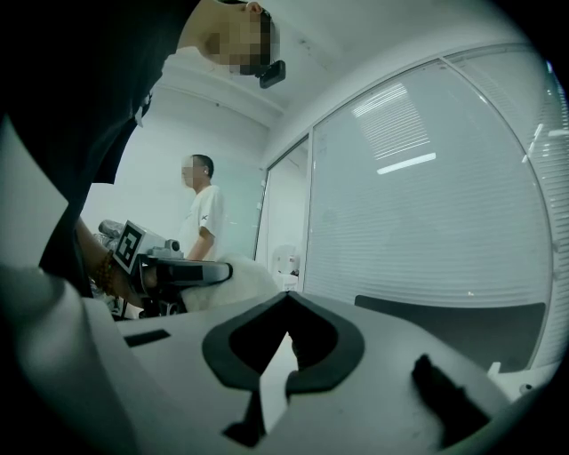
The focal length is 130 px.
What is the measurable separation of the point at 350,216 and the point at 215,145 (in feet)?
6.61

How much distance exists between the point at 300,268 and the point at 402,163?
0.87 metres

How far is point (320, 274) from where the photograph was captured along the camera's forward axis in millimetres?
779

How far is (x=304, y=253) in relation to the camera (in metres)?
0.92

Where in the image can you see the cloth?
(239,279)

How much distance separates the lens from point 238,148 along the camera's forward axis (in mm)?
1816

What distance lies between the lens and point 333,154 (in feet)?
2.88

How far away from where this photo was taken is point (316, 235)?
877 millimetres

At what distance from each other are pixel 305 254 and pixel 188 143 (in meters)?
2.09

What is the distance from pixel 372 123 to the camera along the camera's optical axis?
2.068 ft

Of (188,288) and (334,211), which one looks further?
(334,211)

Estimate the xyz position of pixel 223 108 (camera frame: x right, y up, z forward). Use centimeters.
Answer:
(-106.3, 204.1, 173.5)

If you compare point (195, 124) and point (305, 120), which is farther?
point (195, 124)

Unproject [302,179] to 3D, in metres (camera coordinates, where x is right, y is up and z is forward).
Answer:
(0.206, 0.561, 1.531)

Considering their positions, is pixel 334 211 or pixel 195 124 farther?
pixel 195 124

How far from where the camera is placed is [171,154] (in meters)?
1.33

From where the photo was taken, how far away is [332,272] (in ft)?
2.33

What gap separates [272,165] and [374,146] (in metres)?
1.48
